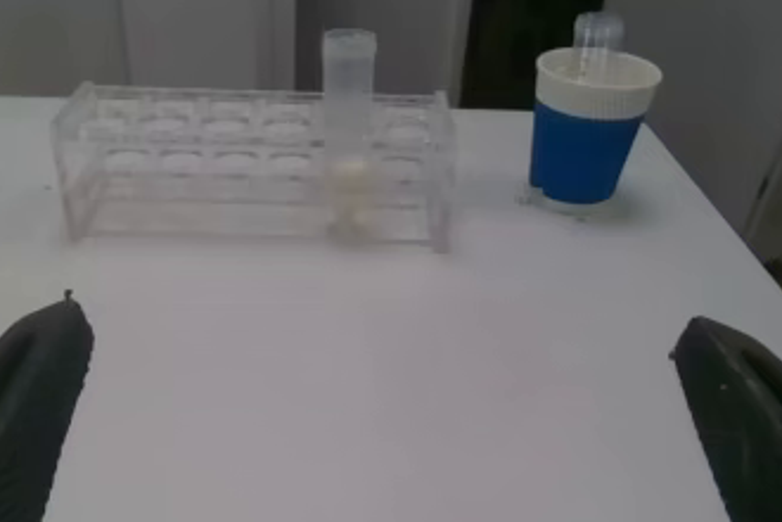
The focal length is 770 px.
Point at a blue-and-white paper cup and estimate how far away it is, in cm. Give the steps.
Pixel: (591, 110)
Endpoints: (534, 127), (636, 133)
Apparent span = √((636 − 534)² + (133 − 127)²) = 102 px
True span ≈ 6.4 cm
Distance = focal length × true span / apparent span = 770 × 6.4 / 102 = 48.3 cm
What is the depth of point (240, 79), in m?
1.134
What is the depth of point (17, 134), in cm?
61.0
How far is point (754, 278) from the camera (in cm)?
46.4
